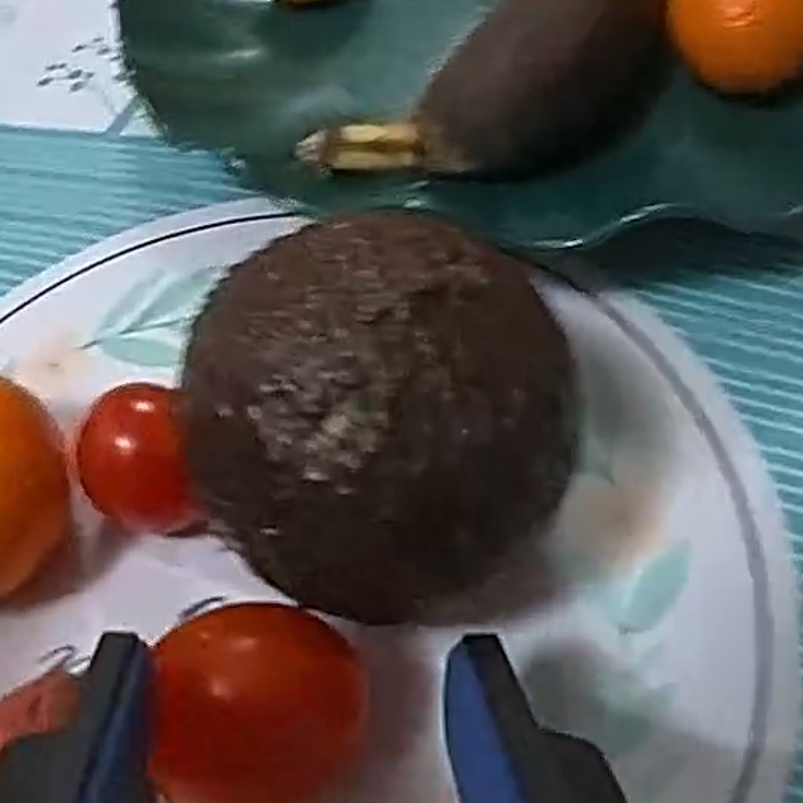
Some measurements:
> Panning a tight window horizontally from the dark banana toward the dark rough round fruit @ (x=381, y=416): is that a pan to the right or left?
Left.
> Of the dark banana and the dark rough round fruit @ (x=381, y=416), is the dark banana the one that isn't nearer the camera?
Yes.
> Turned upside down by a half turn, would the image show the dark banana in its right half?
No.
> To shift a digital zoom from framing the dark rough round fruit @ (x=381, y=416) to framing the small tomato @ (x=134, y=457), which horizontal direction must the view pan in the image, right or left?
Left.
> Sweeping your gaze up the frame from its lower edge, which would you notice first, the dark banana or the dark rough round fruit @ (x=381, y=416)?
The dark rough round fruit.
